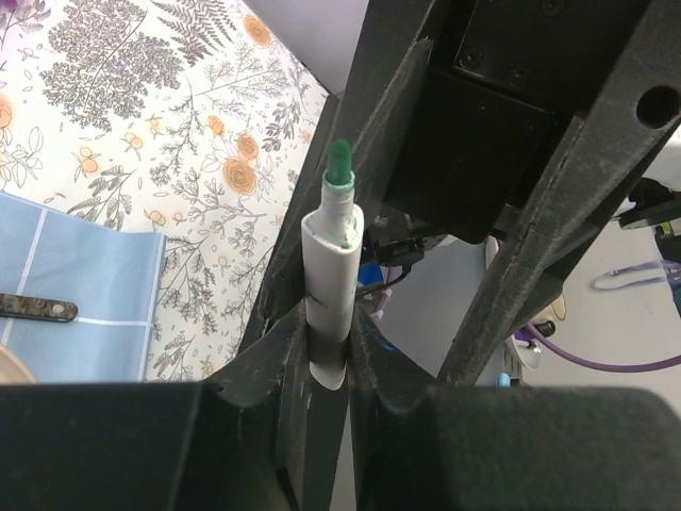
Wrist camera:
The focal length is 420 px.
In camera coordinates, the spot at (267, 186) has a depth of 45 centimetres.
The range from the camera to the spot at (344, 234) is 8 centimetres.
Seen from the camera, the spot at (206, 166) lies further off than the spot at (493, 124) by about 27 centimetres.
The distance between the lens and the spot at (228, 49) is 46 centimetres.
